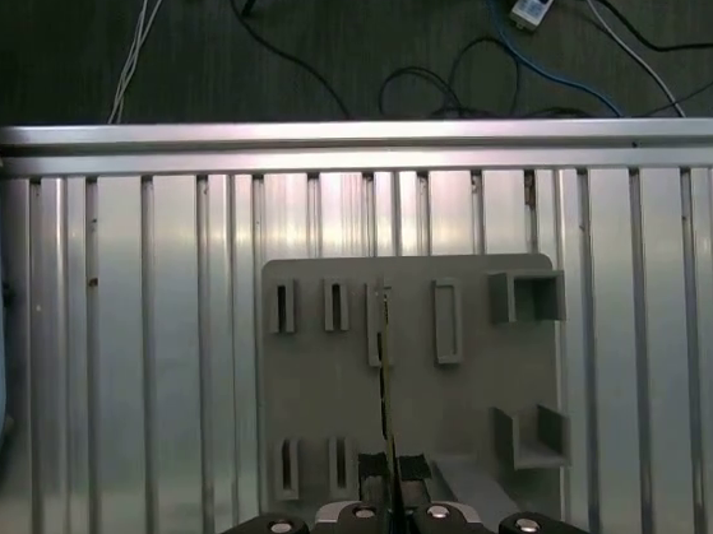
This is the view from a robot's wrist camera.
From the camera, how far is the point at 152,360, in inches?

It's 14.1 inches away.

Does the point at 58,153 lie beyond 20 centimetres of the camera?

yes

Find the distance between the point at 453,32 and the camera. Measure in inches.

Roughly 49.0 inches from the viewpoint.

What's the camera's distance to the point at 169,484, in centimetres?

The camera is 35.1 centimetres from the point at 169,484.

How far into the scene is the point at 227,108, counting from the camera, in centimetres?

Close to 121.6 centimetres.

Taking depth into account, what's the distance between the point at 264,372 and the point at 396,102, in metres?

Just about 1.009 metres.

